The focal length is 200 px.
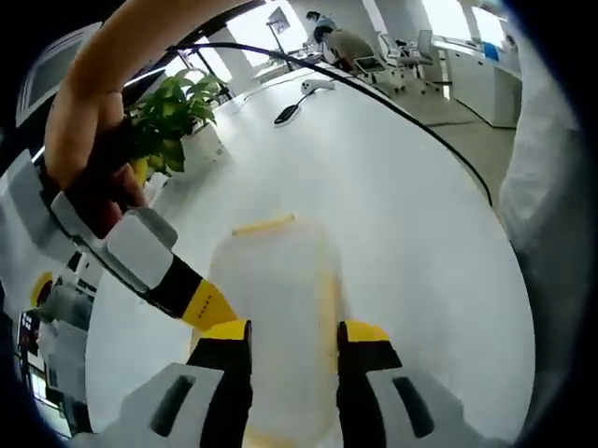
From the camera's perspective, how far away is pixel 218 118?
101.7cm

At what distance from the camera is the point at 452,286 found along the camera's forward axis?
14.0 cm

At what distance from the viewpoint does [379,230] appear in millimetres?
208

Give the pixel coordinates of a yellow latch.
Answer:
[264, 224]

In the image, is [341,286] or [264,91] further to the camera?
[264,91]

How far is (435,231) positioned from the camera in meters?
0.177

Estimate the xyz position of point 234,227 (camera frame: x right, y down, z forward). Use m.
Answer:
(-0.098, -0.006, 0.307)

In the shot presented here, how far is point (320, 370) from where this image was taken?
0.142m

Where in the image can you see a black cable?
[412, 120]

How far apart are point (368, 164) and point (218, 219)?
0.891 ft

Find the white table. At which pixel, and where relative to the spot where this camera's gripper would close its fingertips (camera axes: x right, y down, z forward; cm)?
(411,215), offset (13.5, -6.9, 7.6)

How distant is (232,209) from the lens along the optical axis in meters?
0.339

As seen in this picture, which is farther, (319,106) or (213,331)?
(319,106)

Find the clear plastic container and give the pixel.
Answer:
(276, 308)

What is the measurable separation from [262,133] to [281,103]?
258 millimetres

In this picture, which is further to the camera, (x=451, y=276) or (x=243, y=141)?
(x=243, y=141)

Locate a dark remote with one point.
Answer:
(288,114)

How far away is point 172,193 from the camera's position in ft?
1.783

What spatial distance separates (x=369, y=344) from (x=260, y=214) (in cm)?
25.3

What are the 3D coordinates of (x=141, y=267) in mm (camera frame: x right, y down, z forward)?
(-62, 15, 60)

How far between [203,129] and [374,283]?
0.484 meters

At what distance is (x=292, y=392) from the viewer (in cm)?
13.6

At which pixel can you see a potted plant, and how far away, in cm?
[168,131], 34.8 cm
